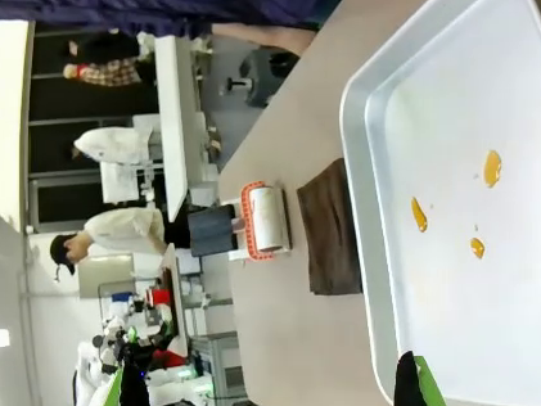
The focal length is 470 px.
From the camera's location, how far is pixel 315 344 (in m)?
0.722

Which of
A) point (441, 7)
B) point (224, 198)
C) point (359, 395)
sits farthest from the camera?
point (224, 198)

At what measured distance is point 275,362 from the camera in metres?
0.922

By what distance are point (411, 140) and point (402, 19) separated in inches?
5.01

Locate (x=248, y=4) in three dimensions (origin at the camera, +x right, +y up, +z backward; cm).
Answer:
(-3.2, 30.9, -68.7)

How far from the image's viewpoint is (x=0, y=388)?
3899 mm

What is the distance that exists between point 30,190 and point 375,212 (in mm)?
6686

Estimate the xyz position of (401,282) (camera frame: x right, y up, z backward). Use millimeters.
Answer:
(139, -82, -481)

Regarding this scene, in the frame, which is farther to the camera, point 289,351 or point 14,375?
point 14,375

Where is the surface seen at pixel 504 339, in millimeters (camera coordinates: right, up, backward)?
(192, -109, -340)

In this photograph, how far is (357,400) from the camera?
593mm

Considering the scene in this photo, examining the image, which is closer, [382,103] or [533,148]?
[533,148]

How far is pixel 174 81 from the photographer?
2.053 metres

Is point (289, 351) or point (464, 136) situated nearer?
point (464, 136)

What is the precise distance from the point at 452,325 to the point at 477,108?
0.196 metres

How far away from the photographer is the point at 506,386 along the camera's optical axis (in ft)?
1.098

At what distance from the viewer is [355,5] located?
53.6 cm

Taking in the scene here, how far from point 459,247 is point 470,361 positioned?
10.4 cm

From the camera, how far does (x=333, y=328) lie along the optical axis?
2.163 ft

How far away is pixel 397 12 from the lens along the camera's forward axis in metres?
0.457

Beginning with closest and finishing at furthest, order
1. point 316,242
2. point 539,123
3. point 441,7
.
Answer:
point 539,123 → point 441,7 → point 316,242

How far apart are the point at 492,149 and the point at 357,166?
192 millimetres

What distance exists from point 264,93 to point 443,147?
212.8 centimetres
